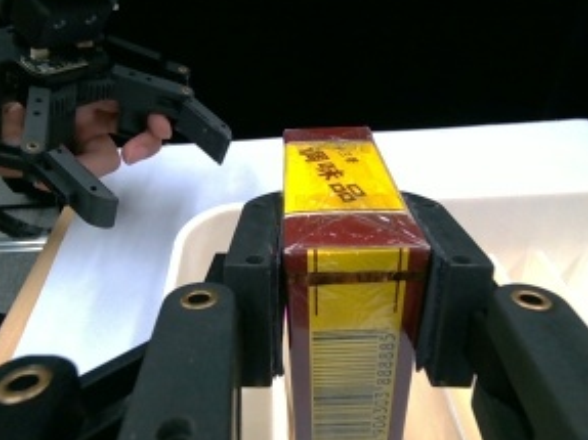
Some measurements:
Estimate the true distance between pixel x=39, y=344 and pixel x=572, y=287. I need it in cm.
About 29.4 cm, straight-line.
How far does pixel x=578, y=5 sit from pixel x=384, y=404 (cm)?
99.6 cm or so.
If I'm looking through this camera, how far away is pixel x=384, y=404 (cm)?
Close to 9.7 cm.
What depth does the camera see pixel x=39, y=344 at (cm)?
About 26.0 cm from the camera.
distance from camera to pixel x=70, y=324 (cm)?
About 27.1 cm.
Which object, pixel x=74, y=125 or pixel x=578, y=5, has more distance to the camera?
Pixel x=578, y=5, by depth.
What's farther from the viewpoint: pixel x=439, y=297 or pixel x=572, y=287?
Pixel x=572, y=287 lies farther out.
